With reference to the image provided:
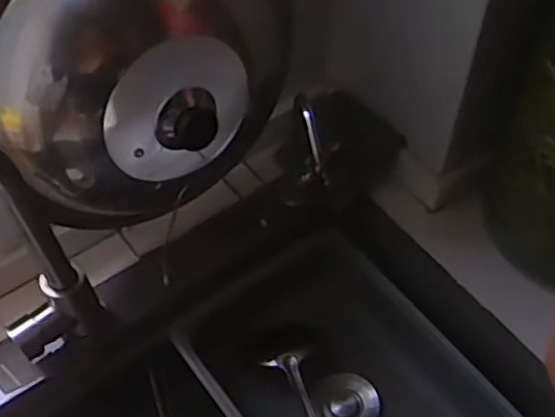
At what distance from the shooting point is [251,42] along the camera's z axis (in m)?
0.717

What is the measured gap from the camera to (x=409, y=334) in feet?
2.697

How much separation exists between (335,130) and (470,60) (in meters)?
0.237

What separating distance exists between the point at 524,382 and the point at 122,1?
0.573m

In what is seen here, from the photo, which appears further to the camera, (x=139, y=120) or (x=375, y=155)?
(x=375, y=155)

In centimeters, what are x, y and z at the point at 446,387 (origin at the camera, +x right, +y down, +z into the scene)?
(20.1, 21.2, 79.7)

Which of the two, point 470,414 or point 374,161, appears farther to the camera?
point 374,161

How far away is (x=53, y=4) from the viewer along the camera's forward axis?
2.022 feet

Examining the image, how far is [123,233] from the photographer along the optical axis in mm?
823

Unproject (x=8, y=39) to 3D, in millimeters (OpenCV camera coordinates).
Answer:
(-236, -148, 615)

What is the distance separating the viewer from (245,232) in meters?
0.881

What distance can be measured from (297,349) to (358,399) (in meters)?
0.101

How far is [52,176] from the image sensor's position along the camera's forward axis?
26.74 inches

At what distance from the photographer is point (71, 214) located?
709 millimetres

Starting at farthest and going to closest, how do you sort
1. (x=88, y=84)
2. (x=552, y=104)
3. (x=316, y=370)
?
(x=316, y=370) > (x=88, y=84) > (x=552, y=104)

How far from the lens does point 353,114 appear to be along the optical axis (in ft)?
2.883

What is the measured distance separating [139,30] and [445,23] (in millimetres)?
305

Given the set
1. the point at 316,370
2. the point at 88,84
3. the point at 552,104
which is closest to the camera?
the point at 552,104

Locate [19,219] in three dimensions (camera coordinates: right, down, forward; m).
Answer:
(-0.218, 0.009, 0.586)

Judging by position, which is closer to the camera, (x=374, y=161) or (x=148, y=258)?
(x=148, y=258)

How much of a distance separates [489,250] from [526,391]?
16.8 centimetres

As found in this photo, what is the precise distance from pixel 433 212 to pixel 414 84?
16.8cm

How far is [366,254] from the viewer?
2.771ft
